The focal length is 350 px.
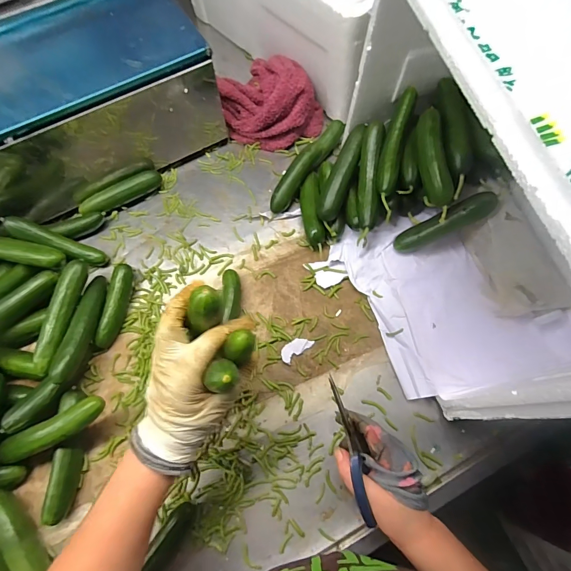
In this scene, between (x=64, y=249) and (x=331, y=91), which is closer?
(x=64, y=249)

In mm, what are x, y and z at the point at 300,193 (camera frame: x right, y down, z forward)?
(23, -145, 544)

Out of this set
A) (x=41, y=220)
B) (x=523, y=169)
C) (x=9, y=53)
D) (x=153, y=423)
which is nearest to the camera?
(x=523, y=169)

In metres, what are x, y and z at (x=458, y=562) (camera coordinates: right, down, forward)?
(0.162, 0.258, 0.323)

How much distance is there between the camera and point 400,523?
0.33 m

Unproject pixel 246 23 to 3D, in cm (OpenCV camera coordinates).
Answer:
(-6.7, -44.8, 59.1)

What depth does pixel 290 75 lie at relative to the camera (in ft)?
1.76

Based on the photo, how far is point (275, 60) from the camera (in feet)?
1.86

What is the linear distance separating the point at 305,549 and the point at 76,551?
24.2 cm

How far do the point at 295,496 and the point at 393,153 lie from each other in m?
0.45

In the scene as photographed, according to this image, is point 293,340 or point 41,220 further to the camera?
point 41,220

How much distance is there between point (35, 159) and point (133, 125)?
167 millimetres

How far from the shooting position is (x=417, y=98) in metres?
0.46

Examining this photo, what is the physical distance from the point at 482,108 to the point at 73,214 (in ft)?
1.89

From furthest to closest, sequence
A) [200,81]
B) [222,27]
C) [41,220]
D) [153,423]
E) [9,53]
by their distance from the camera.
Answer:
[222,27] → [200,81] → [41,220] → [9,53] → [153,423]

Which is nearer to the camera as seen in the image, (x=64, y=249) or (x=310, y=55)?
(x=64, y=249)

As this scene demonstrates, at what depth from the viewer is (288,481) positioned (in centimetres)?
41.9

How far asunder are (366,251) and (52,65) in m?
0.48

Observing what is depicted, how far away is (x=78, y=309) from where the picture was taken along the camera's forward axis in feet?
1.50

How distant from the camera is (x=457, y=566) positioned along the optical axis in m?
0.32

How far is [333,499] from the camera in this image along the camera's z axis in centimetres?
41.5

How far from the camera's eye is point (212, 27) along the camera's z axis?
70.9cm

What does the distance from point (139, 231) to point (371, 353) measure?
39.9 centimetres
